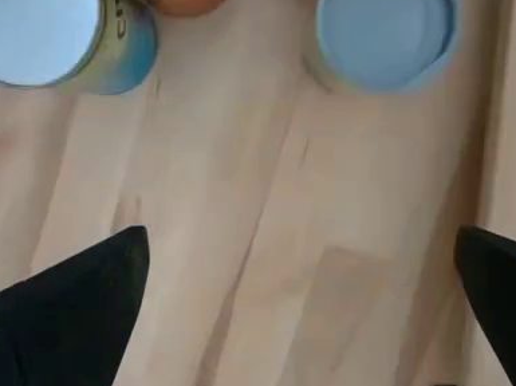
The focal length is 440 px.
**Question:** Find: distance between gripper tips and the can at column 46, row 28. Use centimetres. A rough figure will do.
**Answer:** 15 cm away.

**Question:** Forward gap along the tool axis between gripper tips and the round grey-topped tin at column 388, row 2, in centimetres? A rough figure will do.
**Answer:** Estimated 11 cm.

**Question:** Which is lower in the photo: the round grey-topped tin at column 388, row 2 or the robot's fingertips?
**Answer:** In the photo, the robot's fingertips appear lower than the round grey-topped tin at column 388, row 2.

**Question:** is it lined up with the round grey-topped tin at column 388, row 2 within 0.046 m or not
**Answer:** No.

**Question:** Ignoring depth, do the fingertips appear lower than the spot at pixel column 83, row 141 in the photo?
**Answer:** Yes.

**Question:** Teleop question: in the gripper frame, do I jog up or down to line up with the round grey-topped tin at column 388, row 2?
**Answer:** The gripper should go up.

